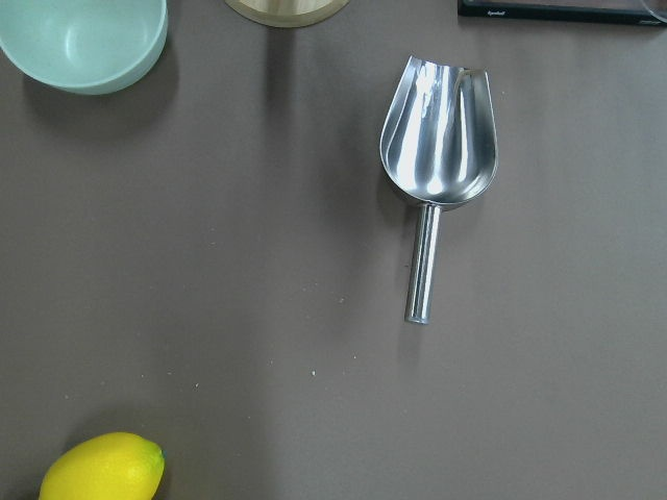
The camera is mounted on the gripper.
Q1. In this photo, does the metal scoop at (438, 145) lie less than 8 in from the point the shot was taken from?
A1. nope

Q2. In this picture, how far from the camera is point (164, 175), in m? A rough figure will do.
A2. around 0.42 m

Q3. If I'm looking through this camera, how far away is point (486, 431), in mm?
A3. around 407 mm

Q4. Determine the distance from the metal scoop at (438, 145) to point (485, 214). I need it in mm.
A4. around 76 mm

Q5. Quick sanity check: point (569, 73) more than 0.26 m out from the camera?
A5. yep

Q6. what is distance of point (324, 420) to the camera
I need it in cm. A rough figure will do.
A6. around 40 cm

